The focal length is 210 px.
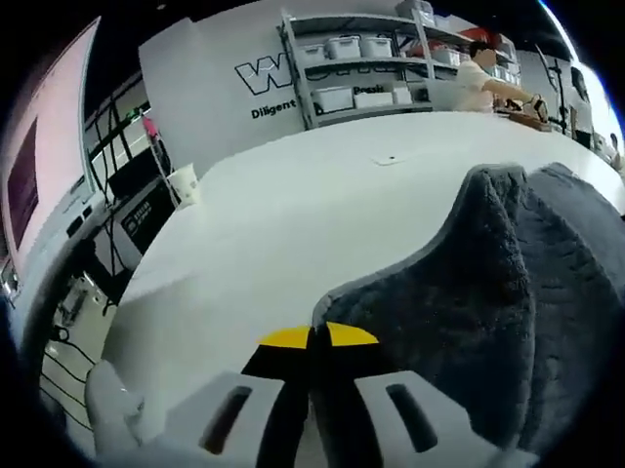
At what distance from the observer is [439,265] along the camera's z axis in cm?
12.3

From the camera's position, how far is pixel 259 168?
1.586 ft

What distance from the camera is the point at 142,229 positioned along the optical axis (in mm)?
1541

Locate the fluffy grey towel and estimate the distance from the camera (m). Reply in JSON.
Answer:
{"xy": [469, 292], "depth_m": 0.099}

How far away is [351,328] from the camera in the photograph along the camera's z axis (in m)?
0.097

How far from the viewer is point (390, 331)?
0.340 ft

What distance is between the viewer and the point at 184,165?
2374 mm

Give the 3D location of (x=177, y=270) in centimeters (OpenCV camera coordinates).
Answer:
(-18.1, 4.6, 22.1)

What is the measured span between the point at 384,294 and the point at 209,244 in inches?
8.99

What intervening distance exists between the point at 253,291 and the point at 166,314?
4.32 inches

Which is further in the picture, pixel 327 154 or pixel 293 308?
pixel 327 154

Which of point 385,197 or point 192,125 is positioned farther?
point 192,125

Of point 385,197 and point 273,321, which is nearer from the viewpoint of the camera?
point 273,321

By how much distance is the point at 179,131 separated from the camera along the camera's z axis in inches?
83.28

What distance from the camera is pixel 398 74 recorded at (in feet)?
7.863

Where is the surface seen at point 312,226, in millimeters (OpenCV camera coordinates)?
(-5, -9, 225)

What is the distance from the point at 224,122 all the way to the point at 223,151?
422 millimetres

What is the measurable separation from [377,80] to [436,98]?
1.828 m
